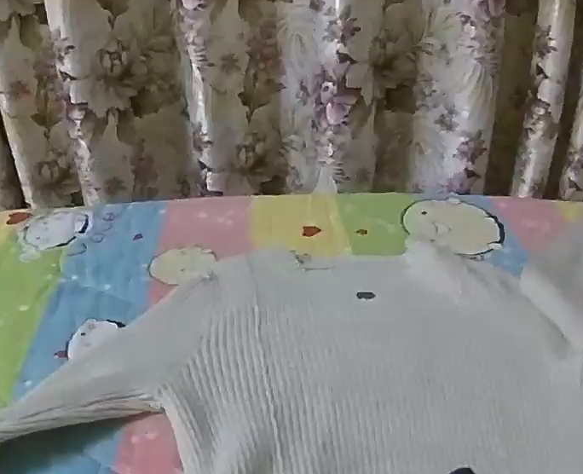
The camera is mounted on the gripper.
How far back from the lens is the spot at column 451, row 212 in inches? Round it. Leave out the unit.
27
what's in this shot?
A pale ribbed long-sleeved top is spread out on a colorful cartoon-print cover, with floral curtains hanging behind it.
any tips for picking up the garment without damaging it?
grip gently, don't stretch the knit
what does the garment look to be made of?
ribbed knit fabric
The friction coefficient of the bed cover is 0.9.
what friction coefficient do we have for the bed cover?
0.9
